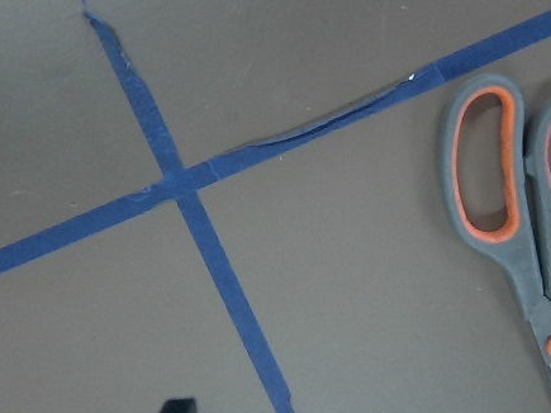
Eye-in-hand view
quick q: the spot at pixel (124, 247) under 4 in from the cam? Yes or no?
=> no
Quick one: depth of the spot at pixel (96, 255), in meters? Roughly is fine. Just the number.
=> 0.26
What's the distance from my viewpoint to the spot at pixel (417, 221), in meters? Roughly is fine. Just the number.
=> 0.25
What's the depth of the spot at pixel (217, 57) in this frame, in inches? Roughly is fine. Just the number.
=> 10
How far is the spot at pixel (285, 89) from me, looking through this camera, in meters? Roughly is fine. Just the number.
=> 0.24
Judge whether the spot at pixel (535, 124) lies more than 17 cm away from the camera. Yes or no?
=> yes
